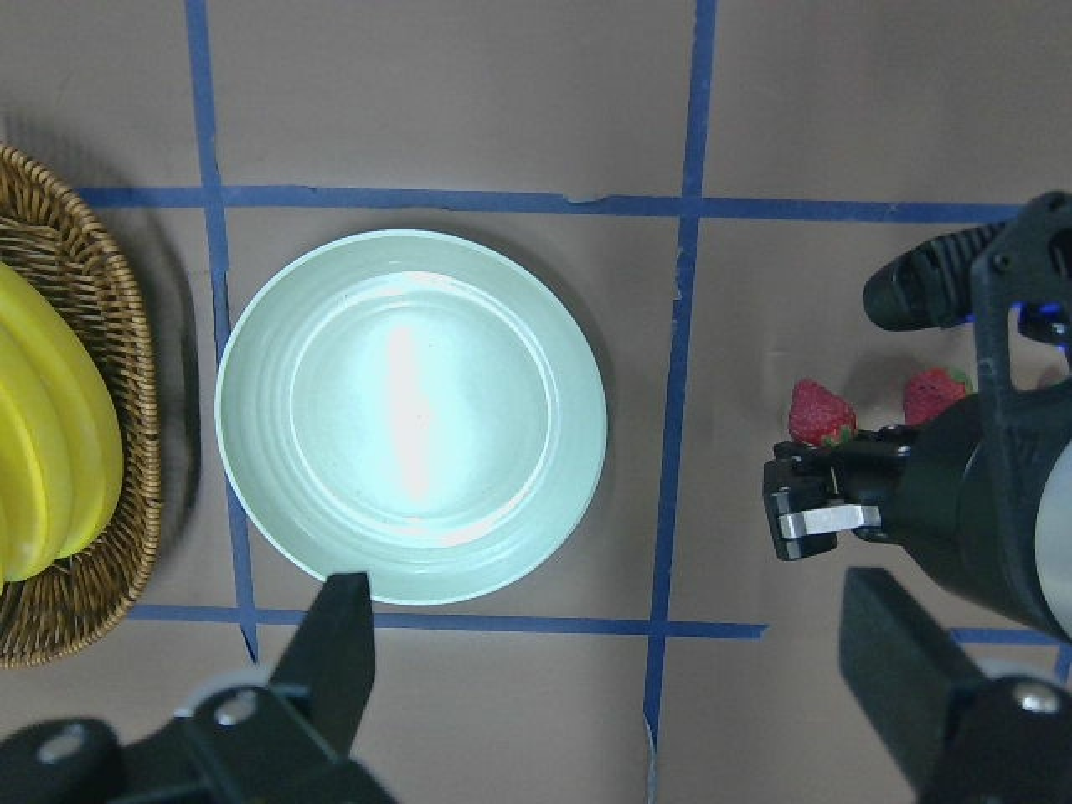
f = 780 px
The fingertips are 25.6 cm off the table.
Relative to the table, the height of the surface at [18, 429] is 8.7 cm.
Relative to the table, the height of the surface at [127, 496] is 1.9 cm.
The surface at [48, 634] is 2.9 cm above the table.
